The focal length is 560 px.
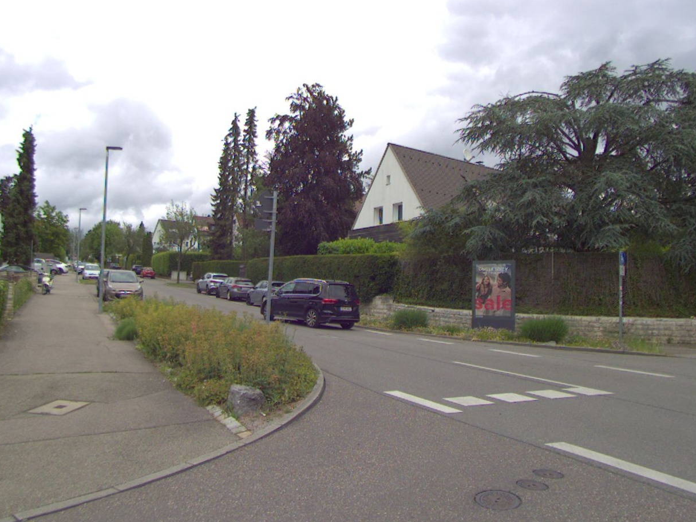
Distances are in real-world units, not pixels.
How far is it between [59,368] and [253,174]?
46.4m

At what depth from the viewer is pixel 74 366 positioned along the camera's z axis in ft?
29.7

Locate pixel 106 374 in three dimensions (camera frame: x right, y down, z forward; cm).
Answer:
(-391, 176, 869)

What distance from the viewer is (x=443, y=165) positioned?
43577 millimetres

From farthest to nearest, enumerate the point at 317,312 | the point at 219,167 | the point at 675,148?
the point at 219,167 > the point at 675,148 > the point at 317,312

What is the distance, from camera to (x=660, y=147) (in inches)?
826

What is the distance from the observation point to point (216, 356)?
25.8 ft

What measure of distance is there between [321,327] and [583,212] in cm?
1024

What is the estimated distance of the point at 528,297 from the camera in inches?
922

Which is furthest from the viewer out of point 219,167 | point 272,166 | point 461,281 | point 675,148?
point 219,167

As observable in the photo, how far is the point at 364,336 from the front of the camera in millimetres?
15746

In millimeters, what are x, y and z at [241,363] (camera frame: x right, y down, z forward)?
(-1418, 1304, 7352)

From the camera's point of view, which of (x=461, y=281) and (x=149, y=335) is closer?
(x=149, y=335)

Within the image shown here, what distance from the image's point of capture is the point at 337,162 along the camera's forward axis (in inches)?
2336

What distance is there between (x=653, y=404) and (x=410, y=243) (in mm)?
17714

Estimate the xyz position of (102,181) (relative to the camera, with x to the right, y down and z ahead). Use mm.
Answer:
(-9229, -2881, 20327)

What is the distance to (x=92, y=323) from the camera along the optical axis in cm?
1600

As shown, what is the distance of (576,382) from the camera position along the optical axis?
30.9 feet

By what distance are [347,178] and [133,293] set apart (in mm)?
36125

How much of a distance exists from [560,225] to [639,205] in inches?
117

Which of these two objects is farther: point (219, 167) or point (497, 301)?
point (219, 167)

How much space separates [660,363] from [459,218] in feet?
39.4

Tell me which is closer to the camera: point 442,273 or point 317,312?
point 317,312
